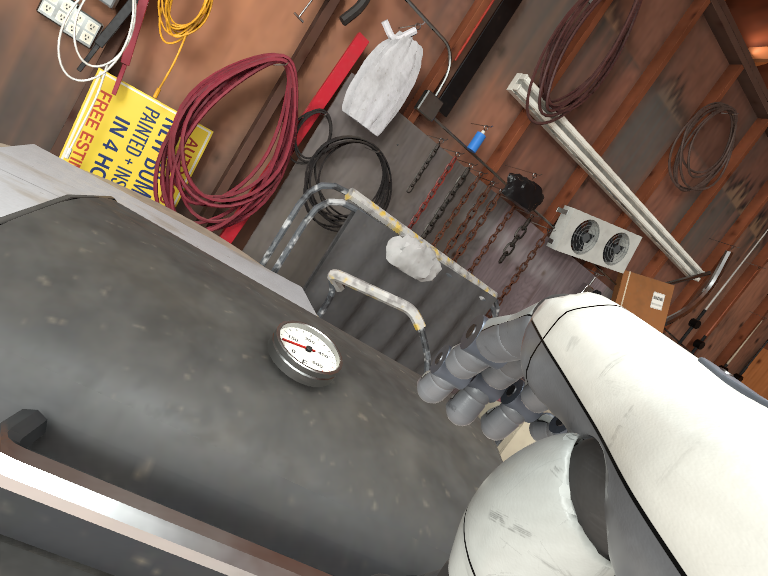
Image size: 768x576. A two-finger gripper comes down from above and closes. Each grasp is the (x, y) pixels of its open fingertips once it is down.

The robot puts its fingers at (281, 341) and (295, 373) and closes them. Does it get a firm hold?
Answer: No

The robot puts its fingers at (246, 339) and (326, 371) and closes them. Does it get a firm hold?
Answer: No

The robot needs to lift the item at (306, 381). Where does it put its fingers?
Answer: [[261, 332], [339, 386]]

